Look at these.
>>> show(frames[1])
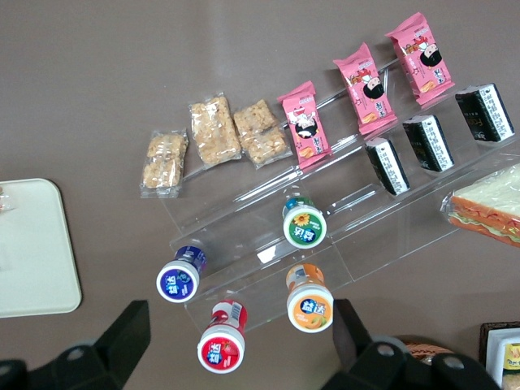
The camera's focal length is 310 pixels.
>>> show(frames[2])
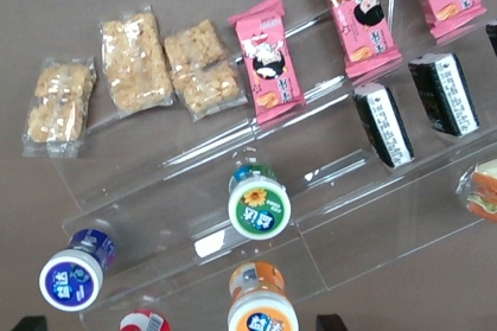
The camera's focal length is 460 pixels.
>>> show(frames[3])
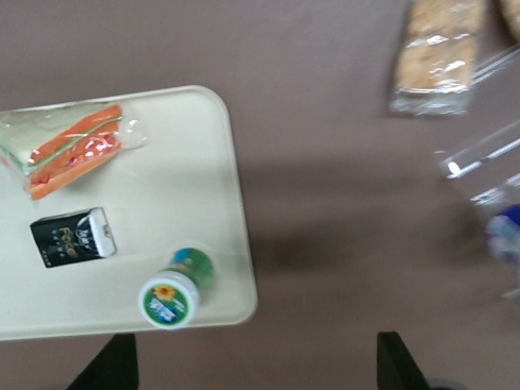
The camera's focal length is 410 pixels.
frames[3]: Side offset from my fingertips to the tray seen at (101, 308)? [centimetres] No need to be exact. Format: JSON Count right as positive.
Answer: {"right_cm": -21}
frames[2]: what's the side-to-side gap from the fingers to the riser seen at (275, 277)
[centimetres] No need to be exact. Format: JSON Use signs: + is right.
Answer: {"right_cm": 6}
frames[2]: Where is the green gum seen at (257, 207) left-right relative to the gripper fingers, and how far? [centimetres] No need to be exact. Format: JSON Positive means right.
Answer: {"right_cm": 5}
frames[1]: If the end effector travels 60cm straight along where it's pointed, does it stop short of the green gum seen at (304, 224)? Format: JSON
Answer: {"result": false}
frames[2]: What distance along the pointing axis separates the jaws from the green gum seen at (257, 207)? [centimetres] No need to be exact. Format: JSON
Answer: {"result_cm": 25}
